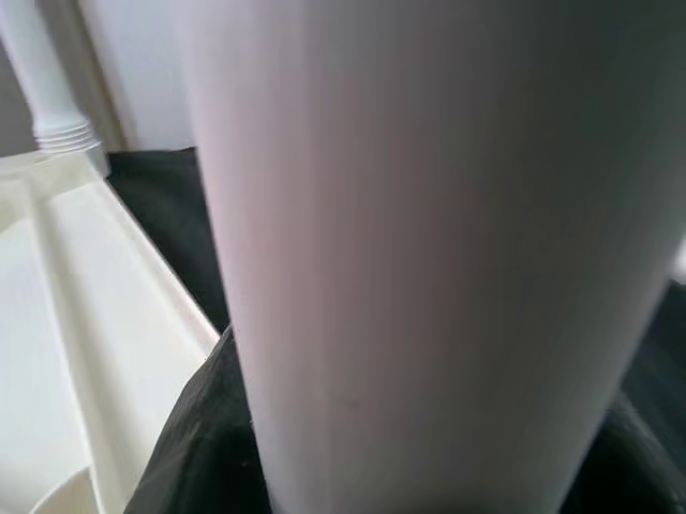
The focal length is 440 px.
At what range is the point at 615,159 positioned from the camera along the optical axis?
4.2 centimetres

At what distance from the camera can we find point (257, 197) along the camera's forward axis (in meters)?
0.051

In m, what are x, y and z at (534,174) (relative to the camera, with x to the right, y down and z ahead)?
(0.018, -0.008, 0.041)

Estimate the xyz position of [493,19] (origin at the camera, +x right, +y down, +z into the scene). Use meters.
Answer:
(0.013, -0.020, 0.036)

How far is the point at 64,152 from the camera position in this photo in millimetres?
379

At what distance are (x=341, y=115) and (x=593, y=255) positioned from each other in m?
0.030

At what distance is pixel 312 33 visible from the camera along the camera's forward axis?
40mm

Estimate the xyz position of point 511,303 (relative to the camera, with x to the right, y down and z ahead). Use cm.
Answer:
(1.8, 0.5, 4.6)

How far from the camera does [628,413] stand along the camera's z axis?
64 millimetres

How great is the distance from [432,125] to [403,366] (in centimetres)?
2.7

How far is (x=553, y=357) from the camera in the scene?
0.050m

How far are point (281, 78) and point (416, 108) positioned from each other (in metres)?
0.014

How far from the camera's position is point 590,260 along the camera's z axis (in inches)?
1.80

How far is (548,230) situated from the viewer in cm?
4.3

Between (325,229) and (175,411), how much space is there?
0.128 feet

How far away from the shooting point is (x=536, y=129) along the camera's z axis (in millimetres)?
39

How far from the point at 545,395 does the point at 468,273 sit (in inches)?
0.83
